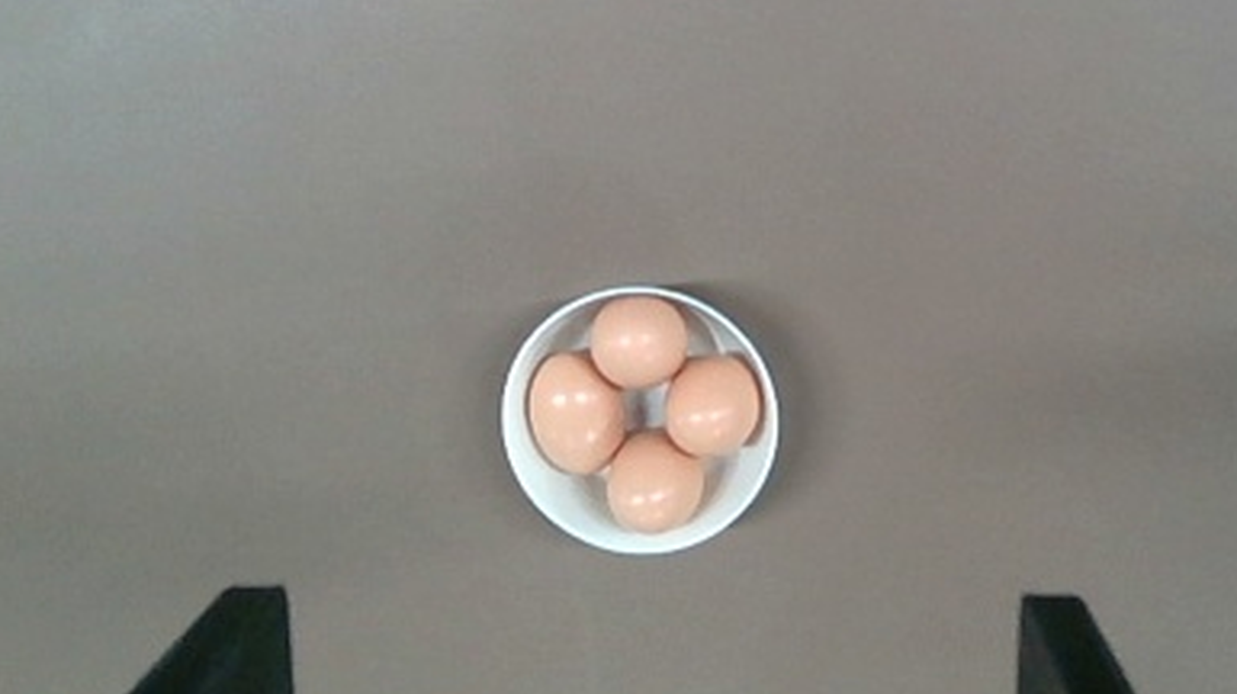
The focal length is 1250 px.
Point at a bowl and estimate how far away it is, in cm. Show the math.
Pixel: (570, 502)
Edges: (502, 420), (775, 420)
Size in pixels = 775 - 502 = 273 px
Actual size ≈ 12.0 cm
Depth = focal length · actual size / size in pixels = 1250 · 12.0 / 273 = 54.9 cm
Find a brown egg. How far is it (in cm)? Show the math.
Pixel: (579, 412)
Edges: (534, 375), (612, 453)
Size in pixels = √((612 - 534)² + (453 - 375)²) = 110 px
Actual size ≈ 4.7 cm
Depth = focal length · actual size / size in pixels = 1250 · 4.7 / 110 = 53.4 cm
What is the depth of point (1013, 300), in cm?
56.6
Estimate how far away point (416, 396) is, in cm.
58.2
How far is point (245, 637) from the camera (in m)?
0.135
